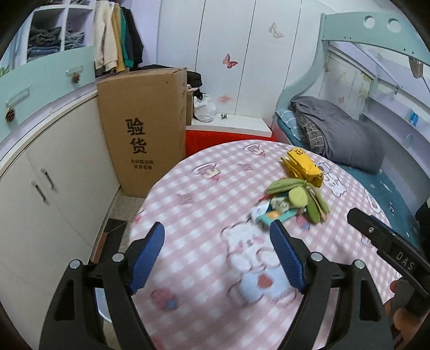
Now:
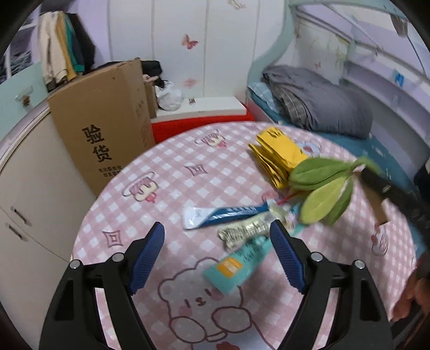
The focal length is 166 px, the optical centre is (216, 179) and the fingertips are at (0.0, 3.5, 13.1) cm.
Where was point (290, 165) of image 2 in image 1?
[307, 172]
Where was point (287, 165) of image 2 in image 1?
[305, 172]
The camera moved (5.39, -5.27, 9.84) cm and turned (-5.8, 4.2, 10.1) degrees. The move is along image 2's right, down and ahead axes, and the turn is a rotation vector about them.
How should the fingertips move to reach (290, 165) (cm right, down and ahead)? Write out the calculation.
Same point in image 1: (307, 172)
Lens distortion: too large to triangulate
Estimated depth ≈ 18.2 cm
Right of the camera ≈ 8.8 cm
Down from the camera ≈ -1.6 cm
Offset = (right, down, depth) - fingertips = (8.8, -1.6, 18.2) - (0.0, 3.5, 13.1) = (8.8, -5.1, 5.1) cm
Between the fingers? no
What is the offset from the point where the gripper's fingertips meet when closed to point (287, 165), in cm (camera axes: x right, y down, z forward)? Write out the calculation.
Same point in image 1: (305, 172)
Lens distortion: too large to triangulate
Estimated depth ≈ 18.4 cm
Right of the camera ≈ 8.4 cm
Down from the camera ≈ -1.6 cm
Offset = (right, down, depth) - fingertips = (8.4, -1.6, 18.4) - (0.0, 3.5, 13.1) = (8.4, -5.1, 5.3) cm
Between the fingers? no
